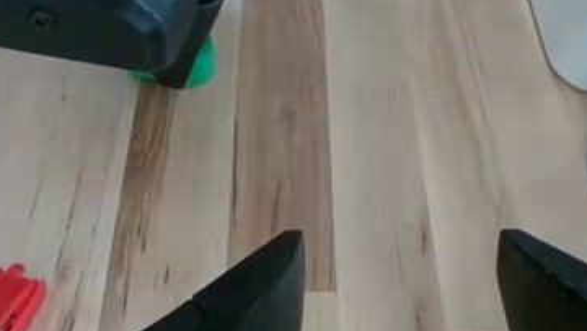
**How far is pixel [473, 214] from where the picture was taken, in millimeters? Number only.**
234

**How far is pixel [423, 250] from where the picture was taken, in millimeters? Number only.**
224

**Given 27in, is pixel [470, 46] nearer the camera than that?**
yes

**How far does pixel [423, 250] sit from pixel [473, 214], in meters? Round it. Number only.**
0.03

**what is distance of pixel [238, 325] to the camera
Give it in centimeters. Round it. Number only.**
7

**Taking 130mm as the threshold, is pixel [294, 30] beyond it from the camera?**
yes

